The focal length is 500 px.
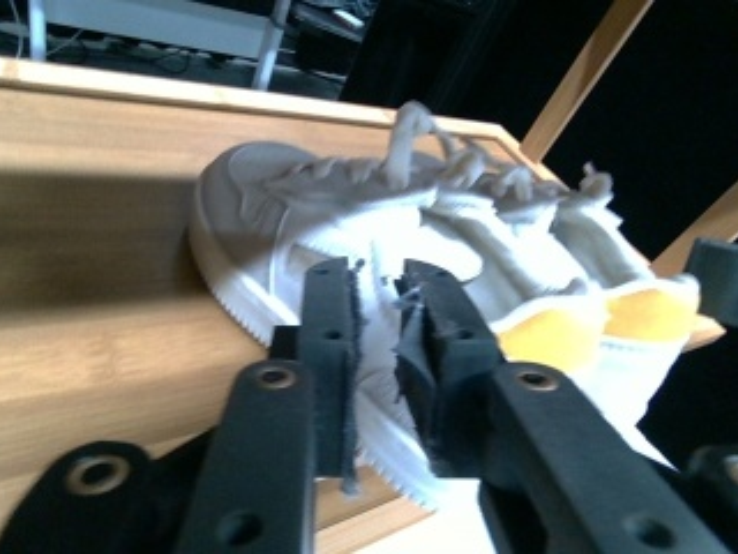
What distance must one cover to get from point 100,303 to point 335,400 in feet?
0.379

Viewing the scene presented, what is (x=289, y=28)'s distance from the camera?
1.899 metres

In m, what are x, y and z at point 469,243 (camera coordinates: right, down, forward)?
(0.034, -0.011, 0.173)

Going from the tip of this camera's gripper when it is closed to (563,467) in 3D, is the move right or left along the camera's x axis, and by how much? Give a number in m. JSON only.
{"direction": "right", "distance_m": 0.020}

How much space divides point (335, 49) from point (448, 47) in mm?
703

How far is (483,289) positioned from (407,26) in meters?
1.528

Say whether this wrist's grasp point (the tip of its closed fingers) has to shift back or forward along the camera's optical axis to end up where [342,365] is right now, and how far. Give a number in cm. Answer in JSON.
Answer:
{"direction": "back", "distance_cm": 3.5}

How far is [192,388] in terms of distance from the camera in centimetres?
15.0

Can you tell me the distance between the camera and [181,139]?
0.786 ft

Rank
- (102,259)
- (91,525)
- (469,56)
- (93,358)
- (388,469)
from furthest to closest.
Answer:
(469,56), (102,259), (93,358), (388,469), (91,525)

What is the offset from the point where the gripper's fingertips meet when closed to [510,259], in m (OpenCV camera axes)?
(0.045, -0.013, 0.054)

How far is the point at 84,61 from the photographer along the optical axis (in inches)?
72.53

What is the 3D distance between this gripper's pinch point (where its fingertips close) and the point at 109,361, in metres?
0.087

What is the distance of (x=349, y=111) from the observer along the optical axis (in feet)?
1.102

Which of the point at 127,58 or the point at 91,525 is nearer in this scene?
the point at 91,525

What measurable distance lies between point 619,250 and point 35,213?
0.197 metres

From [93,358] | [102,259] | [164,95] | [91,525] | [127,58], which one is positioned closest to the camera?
[91,525]

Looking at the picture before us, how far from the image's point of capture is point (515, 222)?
0.179 m

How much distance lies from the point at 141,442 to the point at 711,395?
41.84 inches

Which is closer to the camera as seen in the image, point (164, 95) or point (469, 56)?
point (164, 95)

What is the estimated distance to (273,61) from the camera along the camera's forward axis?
1.843 m

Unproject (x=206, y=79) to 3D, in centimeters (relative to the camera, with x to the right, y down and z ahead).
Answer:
(-66.8, -80.7, 200.1)

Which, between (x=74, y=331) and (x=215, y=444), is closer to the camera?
(x=215, y=444)

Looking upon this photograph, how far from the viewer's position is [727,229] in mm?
297

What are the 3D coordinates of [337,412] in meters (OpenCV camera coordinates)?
(-0.005, 0.021, 0.077)

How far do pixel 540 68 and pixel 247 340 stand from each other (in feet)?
4.460

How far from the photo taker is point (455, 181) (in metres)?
0.178
